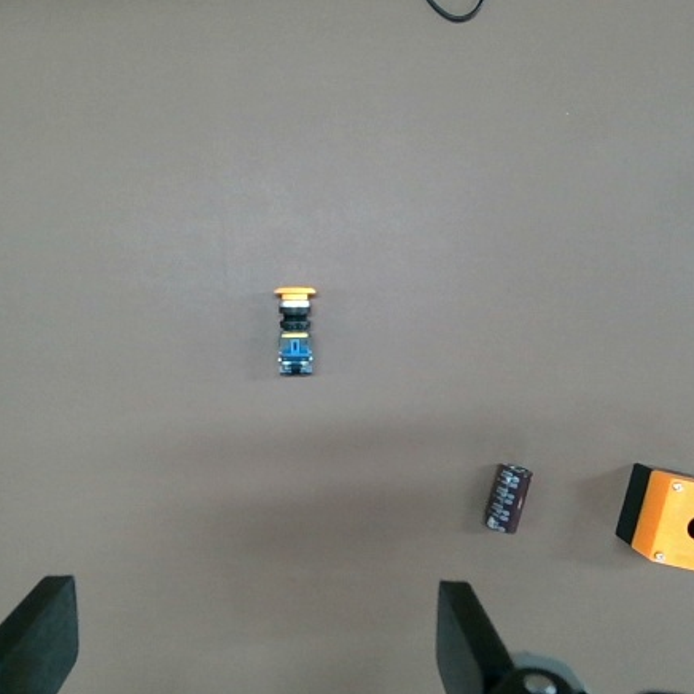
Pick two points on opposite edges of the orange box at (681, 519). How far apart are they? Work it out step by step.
Physical span: about 8.1 cm
Edge pixels: (669, 563), (693, 476)
Span in pixels = sqrt((693 - 669)^2 + (563 - 476)^2) = 90 px
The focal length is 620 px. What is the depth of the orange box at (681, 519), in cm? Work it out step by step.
Distance = focal length * physical span / span in pixels = 620 * 8.1 / 90 = 55.8 cm
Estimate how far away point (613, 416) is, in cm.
59.9
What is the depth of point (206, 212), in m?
0.584
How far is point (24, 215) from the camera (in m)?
0.586
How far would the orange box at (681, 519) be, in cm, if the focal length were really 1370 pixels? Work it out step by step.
Distance = focal length * physical span / span in pixels = 1370 * 8.1 / 90 = 123.3 cm
